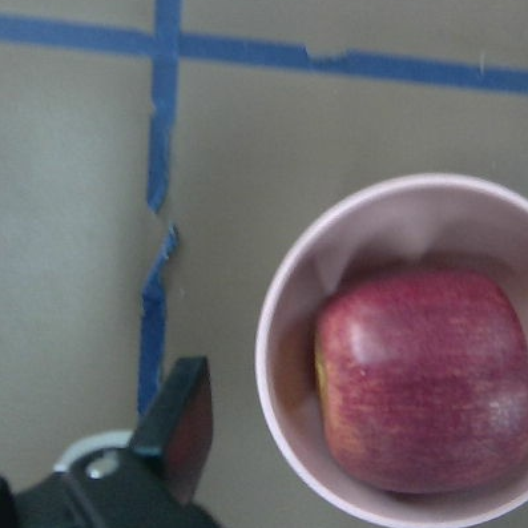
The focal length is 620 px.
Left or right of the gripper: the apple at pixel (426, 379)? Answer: Right, no doubt.
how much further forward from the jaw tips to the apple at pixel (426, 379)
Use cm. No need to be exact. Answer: 4 cm more.
